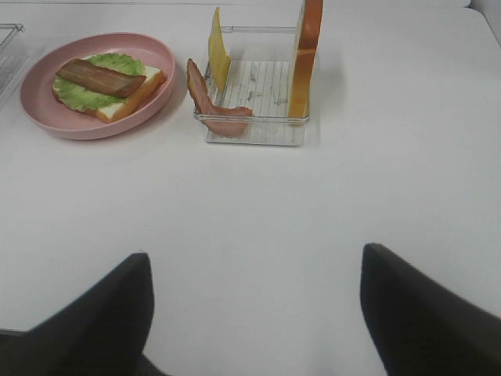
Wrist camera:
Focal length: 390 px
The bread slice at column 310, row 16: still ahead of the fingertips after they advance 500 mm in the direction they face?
No
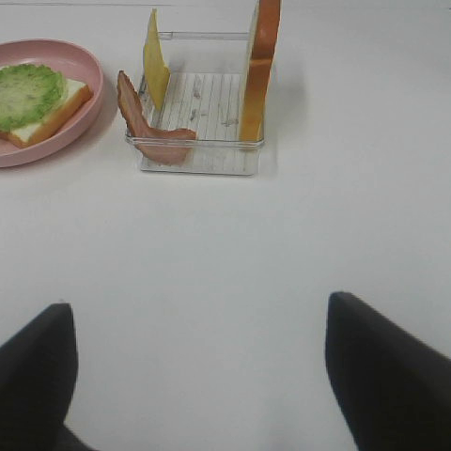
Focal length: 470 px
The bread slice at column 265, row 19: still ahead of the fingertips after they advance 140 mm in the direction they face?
Yes
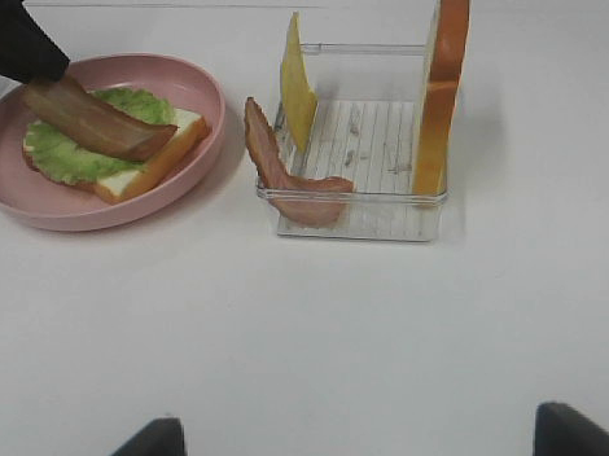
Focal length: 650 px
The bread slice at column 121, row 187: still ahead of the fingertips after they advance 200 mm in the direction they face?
Yes
